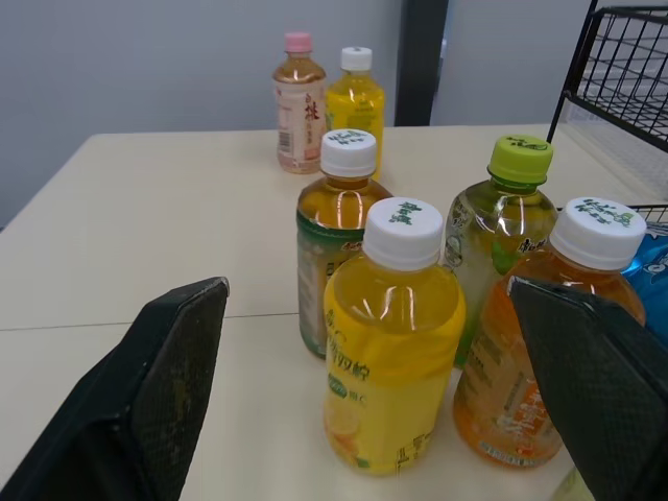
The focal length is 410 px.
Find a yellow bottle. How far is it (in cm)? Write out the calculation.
Location: (394, 335)
Opposite edges: (327, 336), (459, 337)
Size in pixels = √((459 - 327)² + (337 - 336)²) = 132 px
True size ≈ 5.5 cm
Distance from the camera = focal length × true size / size in pixels = 410 × 5.5 / 132 = 17.1 cm
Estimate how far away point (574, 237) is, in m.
0.158
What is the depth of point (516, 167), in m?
0.210
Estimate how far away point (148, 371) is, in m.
0.061
